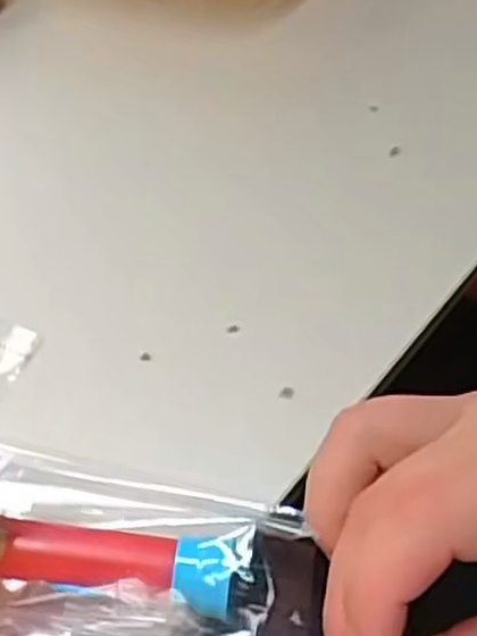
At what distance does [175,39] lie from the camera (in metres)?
0.449

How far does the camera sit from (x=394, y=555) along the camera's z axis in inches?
7.66

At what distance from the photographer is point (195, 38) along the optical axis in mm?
446

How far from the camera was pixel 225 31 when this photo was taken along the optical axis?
0.450 metres

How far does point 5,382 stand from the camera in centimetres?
32.0

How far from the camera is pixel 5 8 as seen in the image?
45.9cm

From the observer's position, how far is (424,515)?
19.4 cm

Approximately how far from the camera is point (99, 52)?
0.467 metres

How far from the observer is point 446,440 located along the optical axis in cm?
22.4

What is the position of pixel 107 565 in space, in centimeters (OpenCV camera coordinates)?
(-3.9, 7.3, 24.8)
